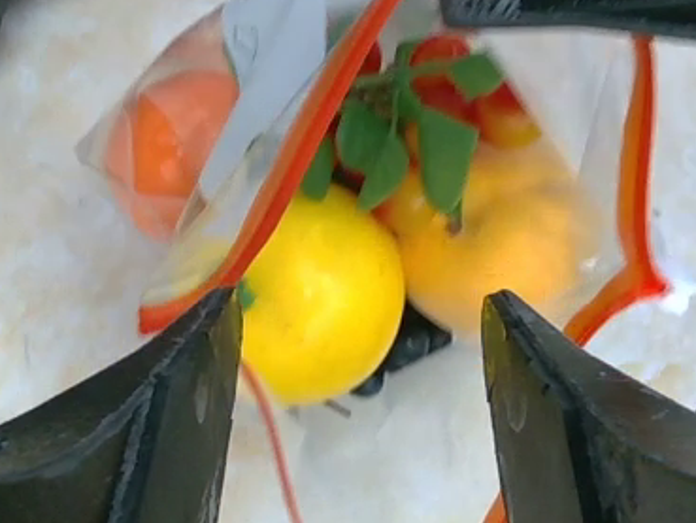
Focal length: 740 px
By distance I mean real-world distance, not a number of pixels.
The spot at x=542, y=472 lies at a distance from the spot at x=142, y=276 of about 33 cm.
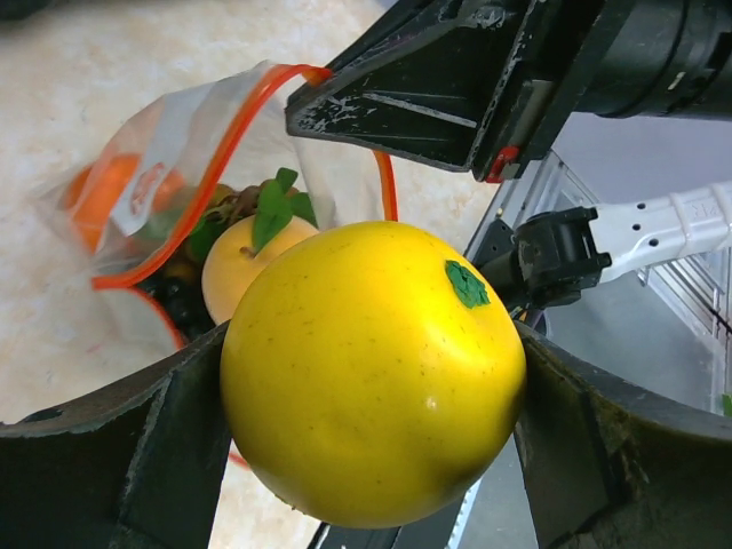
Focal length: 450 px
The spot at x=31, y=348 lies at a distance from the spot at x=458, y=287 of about 32 cm.
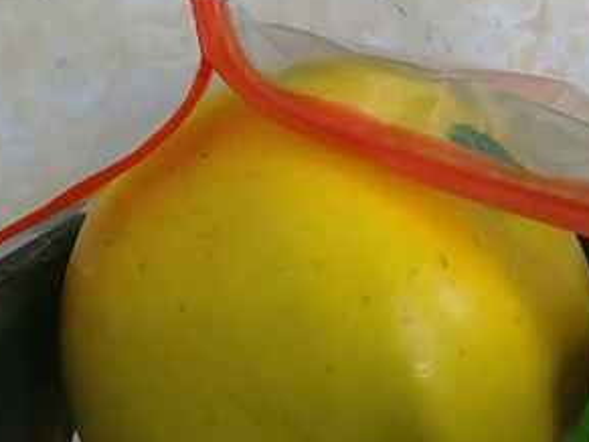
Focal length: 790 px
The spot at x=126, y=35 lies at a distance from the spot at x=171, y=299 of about 23 cm.
